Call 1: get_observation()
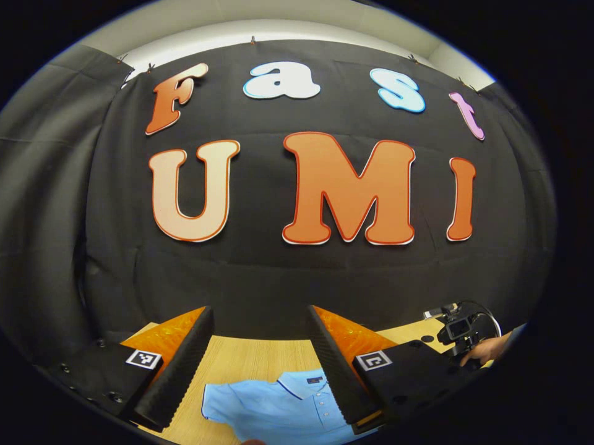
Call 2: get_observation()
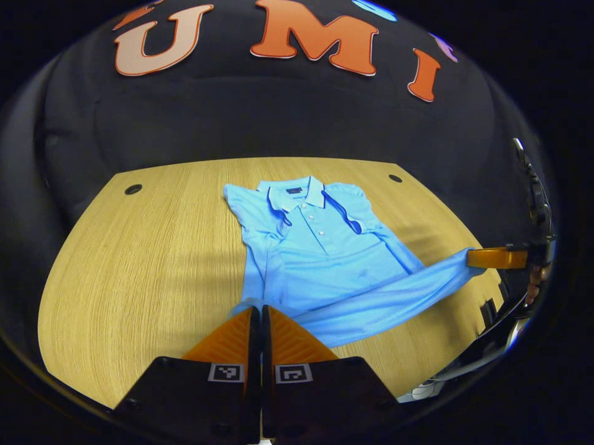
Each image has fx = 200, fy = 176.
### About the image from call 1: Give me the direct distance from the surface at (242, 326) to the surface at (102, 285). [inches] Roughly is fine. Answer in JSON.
{"result_in": 21}

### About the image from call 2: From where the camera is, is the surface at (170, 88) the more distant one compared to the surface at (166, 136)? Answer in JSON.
{"result": false}

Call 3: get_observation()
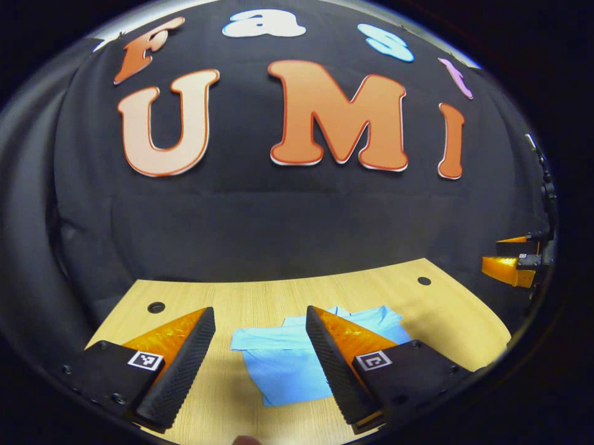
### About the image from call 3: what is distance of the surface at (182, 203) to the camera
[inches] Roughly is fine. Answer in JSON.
{"result_in": 17}

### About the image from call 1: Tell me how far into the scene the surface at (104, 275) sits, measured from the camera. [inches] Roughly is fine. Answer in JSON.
{"result_in": 16}

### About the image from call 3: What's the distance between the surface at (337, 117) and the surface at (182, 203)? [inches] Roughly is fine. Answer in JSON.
{"result_in": 17}

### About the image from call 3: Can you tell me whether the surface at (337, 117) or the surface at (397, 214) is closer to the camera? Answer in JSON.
{"result": "surface at (337, 117)"}

